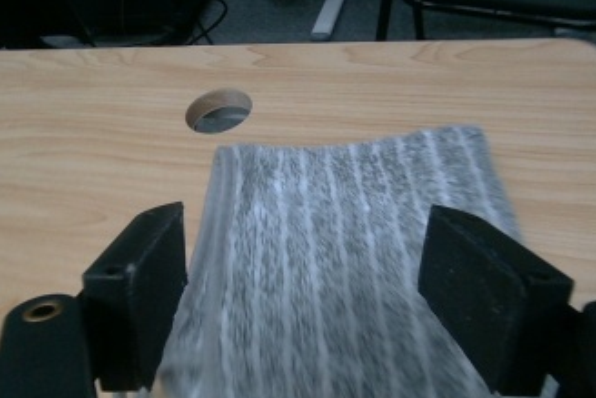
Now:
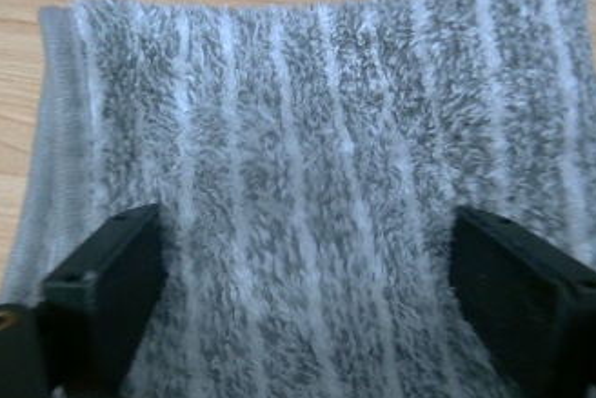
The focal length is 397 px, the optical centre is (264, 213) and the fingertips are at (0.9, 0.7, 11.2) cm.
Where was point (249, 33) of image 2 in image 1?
[314, 159]
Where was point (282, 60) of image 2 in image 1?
[330, 171]
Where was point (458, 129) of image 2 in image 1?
[426, 194]
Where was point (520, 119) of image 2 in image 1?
[455, 187]
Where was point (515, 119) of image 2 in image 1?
[452, 187]
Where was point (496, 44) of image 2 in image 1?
[437, 154]
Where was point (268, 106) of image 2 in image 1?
[323, 192]
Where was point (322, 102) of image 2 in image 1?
[353, 190]
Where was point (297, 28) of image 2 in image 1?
[338, 155]
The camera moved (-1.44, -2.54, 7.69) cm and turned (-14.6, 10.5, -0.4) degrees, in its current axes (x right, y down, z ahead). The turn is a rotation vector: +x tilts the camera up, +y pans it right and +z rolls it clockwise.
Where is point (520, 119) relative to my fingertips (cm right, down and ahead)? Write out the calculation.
In image 1: (455, 187)
Lens distortion: small
With the camera's turn undone = (455, 187) rotated by (14.6, -10.5, 0.4) degrees = (379, 88)
Parallax in x = 379 − 520 = -141 px
Pixels from centre = 379 − 264 = 115 px
Depth = (focal length × move right − pixels from centre × move ahead) / parallax = (397 × (-1.44) − 115 × 7.69) / (-141) = (-571.68 − 884.35) / (-141) = -1456.03 / (-141) = 10.3 cm
Right of the camera = (x − centre x) × depth / focal length = (520 − 264) × 10.3 / 397 = 6.6 cm
Down from the camera = (y − centre y) × depth / focal length = (119 − 213) × 10.3 / 397 = -2.4 cm
Offset = (right, down, depth) − fingertips = (6.6, -2.4, 10.3) − (0.9, 0.7, 11.2) = (5.7, -3.1, -0.9) cm
Between the fingers? no
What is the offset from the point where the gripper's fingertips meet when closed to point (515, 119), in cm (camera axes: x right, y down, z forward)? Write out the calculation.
In image 1: (452, 187)
Lens distortion: small
With the camera's turn undone = (452, 187) rotated by (14.6, -10.5, 0.4) degrees = (376, 88)
Parallax in x = 376 − 515 = -139 px
Pixels from centre = 376 − 264 = 112 px
Depth = (focal length × move right − pixels from centre × move ahead) / parallax = (397 × (-1.44) − 112 × 7.69) / (-139) = (-571.68 − 861.28) / (-139) = -1432.96 / (-139) = 10.3 cm
Right of the camera = (x − centre x) × depth / focal length = (515 − 264) × 10.3 / 397 = 6.5 cm
Down from the camera = (y − centre y) × depth / focal length = (119 − 213) × 10.3 / 397 = -2.4 cm
Offset = (right, down, depth) − fingertips = (6.5, -2.4, 10.3) − (0.9, 0.7, 11.2) = (5.6, -3.1, -0.9) cm
Between the fingers? no
